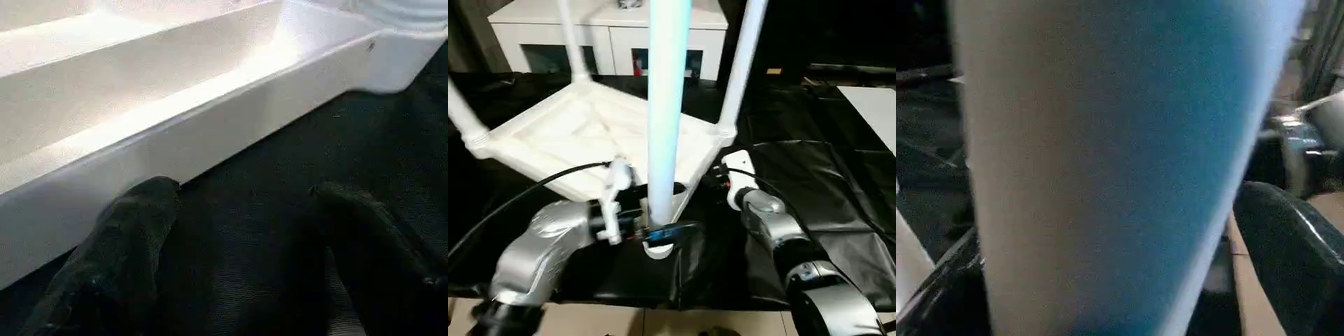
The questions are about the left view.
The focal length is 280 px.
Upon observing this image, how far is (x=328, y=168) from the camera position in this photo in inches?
5.59

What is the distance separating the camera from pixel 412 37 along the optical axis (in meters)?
0.16

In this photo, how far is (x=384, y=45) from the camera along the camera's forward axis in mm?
162
